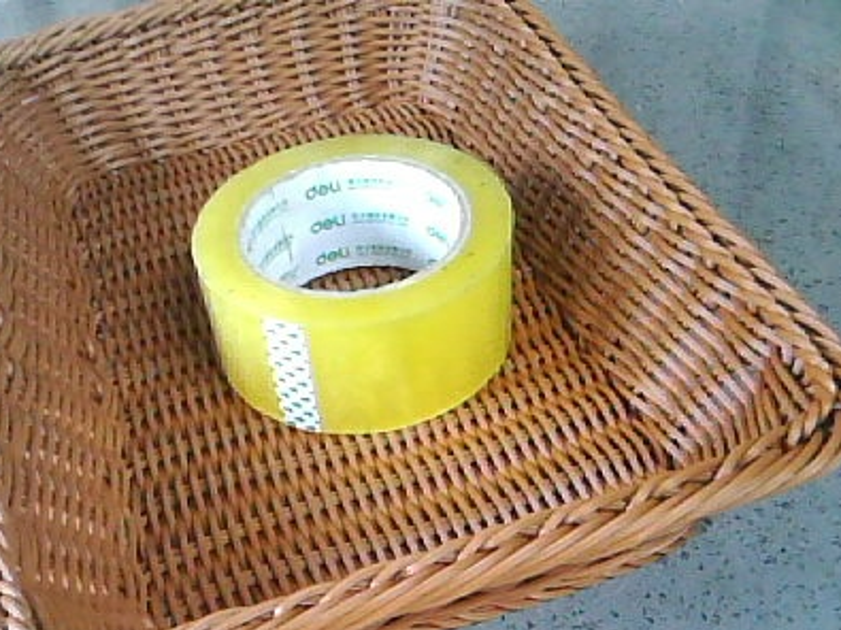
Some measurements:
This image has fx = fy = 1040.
To reach the tape, the basket at column 160, row 541 would have to move horizontally in the image, toward the right.
The tape is the target; the vertical direction the basket at column 160, row 541 needs to travel in the image is up.
